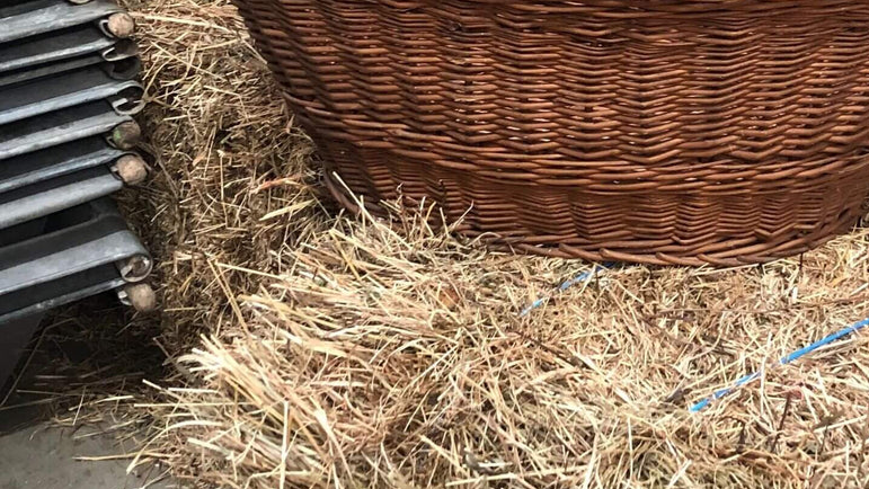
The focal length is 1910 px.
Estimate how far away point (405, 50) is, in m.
1.777
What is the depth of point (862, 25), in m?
1.743
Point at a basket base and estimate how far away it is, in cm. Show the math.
Position in the image: (653, 251)
Opposite edges: (335, 202), (851, 227)
Apparent size = sqrt((851 - 335)**2 + (227 - 202)**2) = 517 px
Physical size ~ 51.4 cm
Depth = focal length * physical size / apparent size = 1910 * 51.4 / 517 = 189.9 cm
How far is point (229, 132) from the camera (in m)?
2.138
